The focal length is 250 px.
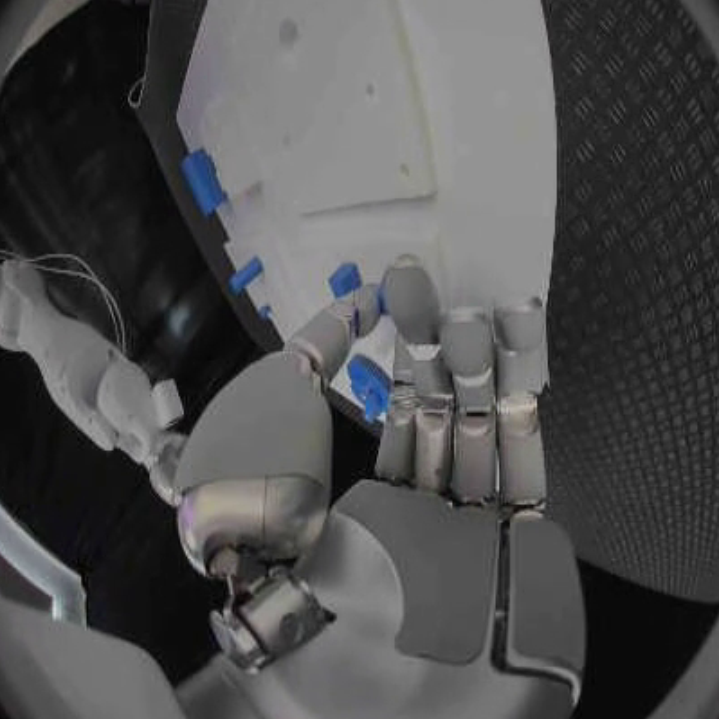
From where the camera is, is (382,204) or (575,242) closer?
(575,242)

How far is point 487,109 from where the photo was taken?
2.43 inches

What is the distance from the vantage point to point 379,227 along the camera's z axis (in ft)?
0.428

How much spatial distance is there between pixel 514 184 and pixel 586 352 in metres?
0.075

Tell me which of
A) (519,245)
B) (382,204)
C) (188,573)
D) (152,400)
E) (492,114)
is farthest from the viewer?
(188,573)

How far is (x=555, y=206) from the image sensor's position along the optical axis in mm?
67

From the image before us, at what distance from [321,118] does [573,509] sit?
29.6 centimetres

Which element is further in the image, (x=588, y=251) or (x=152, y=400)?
(x=152, y=400)

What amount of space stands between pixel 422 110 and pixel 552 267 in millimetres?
76

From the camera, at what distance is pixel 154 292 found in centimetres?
78.7

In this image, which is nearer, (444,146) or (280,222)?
(444,146)

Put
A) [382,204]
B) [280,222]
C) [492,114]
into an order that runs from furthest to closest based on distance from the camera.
1. [280,222]
2. [382,204]
3. [492,114]

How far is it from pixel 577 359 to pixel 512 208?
72 millimetres

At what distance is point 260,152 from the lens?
0.156 m

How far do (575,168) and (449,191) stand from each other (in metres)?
0.053

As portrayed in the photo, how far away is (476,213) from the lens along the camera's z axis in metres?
0.089

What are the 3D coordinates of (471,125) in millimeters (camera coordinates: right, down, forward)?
(41, -70, 69)

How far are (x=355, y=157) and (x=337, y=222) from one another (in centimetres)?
4.9

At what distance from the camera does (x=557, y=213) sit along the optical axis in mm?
70

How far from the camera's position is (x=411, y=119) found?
0.250ft

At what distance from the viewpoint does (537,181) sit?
65mm

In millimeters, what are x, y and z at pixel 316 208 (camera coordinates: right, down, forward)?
(-28, -76, 143)

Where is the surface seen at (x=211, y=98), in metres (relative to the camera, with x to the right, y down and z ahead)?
(-0.144, -0.194, 0.156)
